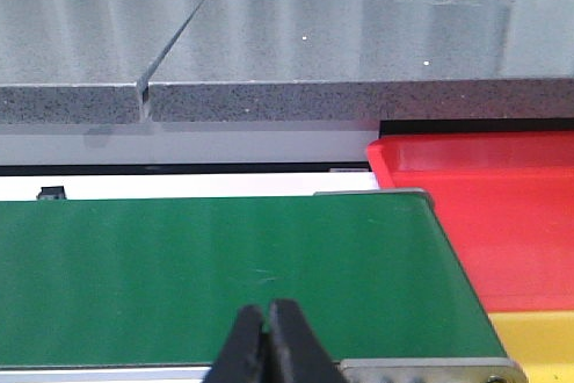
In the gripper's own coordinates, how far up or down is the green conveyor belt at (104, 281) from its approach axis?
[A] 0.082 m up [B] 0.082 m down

[B] 0.082 m down

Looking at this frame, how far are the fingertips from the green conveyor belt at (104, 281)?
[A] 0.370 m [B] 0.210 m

[B] 0.210 m

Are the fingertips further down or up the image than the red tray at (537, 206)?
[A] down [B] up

[A] down

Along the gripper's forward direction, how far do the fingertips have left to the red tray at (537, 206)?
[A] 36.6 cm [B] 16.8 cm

[A] 36.6 cm

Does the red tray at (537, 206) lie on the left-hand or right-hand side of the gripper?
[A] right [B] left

[A] right

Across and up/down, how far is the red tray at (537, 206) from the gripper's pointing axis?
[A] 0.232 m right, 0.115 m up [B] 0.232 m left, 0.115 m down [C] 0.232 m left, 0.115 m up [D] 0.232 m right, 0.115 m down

[D] 0.232 m right, 0.115 m down

